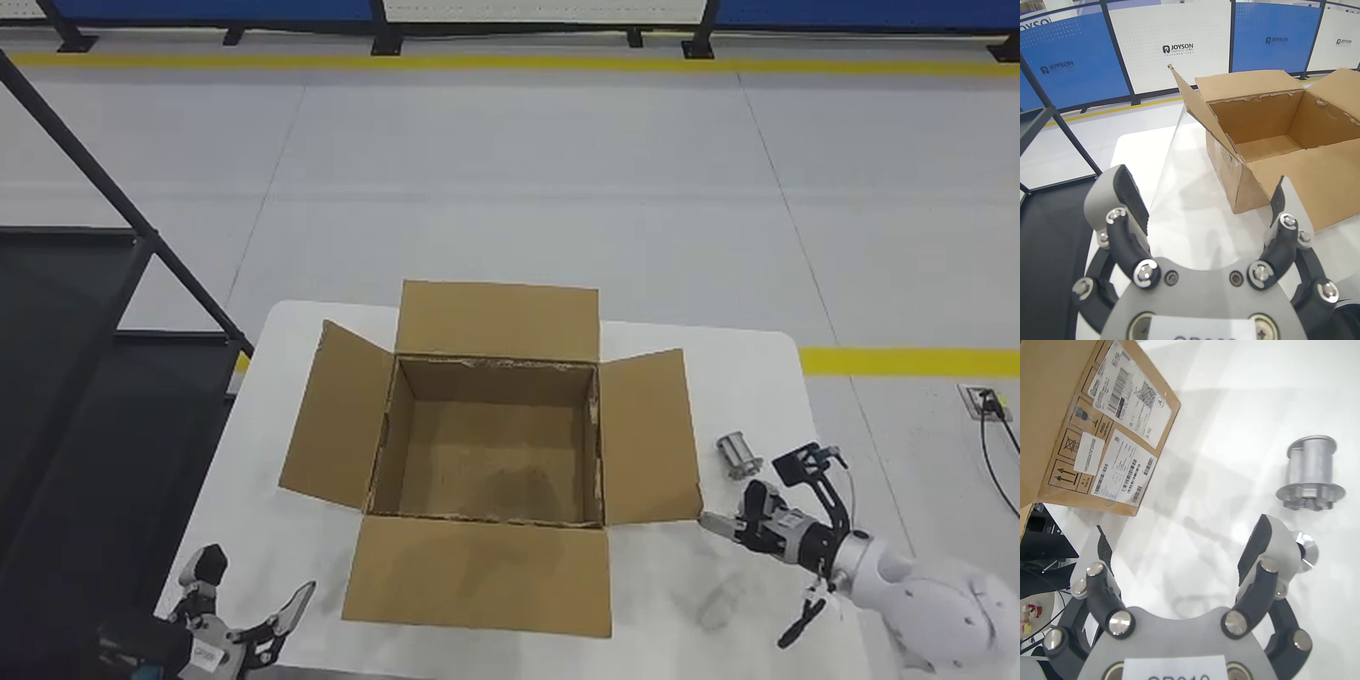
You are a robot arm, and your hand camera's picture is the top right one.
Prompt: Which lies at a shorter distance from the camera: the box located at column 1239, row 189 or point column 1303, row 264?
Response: Point column 1303, row 264

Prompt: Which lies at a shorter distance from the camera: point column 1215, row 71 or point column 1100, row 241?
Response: Point column 1100, row 241

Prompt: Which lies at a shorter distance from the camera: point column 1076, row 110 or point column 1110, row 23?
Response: Point column 1110, row 23

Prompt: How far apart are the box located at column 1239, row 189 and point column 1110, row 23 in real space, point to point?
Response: 8.1 ft

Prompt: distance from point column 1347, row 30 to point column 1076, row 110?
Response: 15.9 ft

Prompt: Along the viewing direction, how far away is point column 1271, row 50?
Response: 7.5 ft

